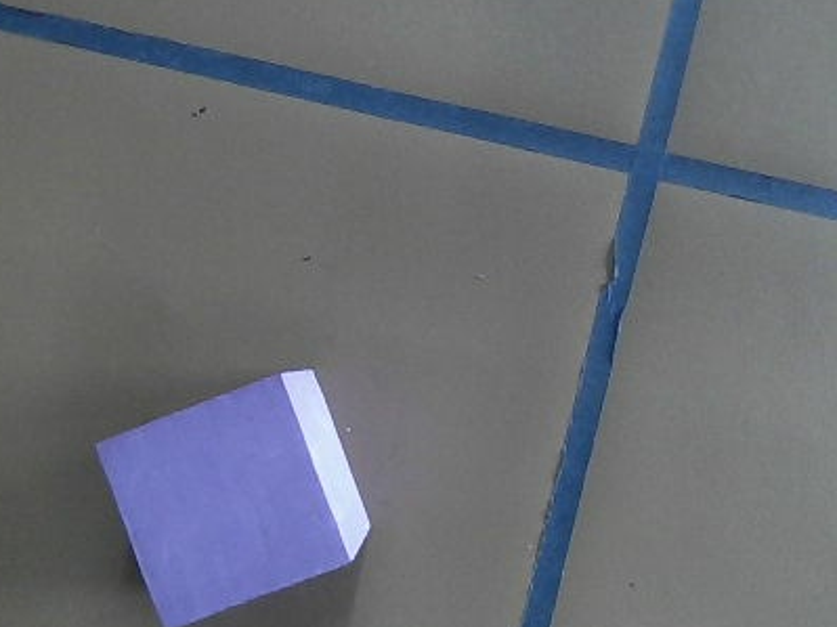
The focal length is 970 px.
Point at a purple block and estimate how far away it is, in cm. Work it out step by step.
Position in the image: (231, 525)
Edge pixels: (202, 403), (273, 592)
Size in the image = sqrt((273 - 202)^2 + (592 - 403)^2) = 202 px
True size: about 5.9 cm
Depth = focal length * true size / size in the image = 970 * 5.9 / 202 = 28.3 cm
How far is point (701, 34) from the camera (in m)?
0.34
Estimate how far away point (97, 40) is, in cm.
34.5
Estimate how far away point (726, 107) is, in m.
0.34
